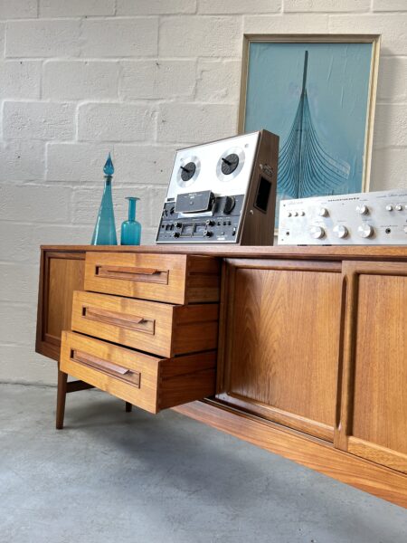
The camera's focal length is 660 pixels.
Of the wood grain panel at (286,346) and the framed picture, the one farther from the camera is the framed picture.
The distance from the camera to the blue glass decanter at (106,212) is 2.40 metres.
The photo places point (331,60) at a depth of 2.64 metres.
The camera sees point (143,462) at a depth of 2.18 metres.
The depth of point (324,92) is 2.65 metres.
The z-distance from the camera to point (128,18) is 2.88 metres.
